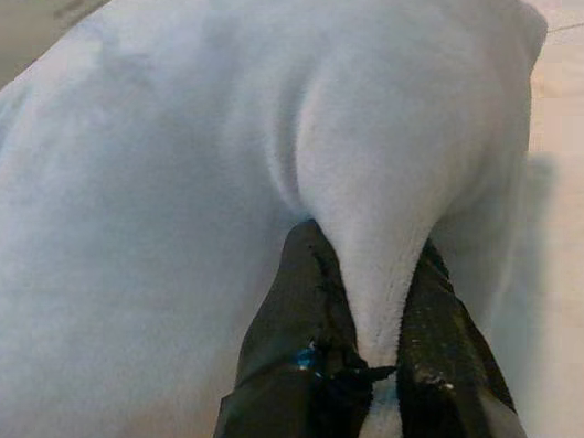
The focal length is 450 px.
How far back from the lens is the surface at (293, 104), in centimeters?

~10 centimeters

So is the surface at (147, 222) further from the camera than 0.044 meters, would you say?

yes

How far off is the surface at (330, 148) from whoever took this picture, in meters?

~0.08 meters

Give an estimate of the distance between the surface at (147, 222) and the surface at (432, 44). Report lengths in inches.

~3 inches

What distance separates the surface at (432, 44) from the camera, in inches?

~4 inches

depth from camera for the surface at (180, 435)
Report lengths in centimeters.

~9 centimeters

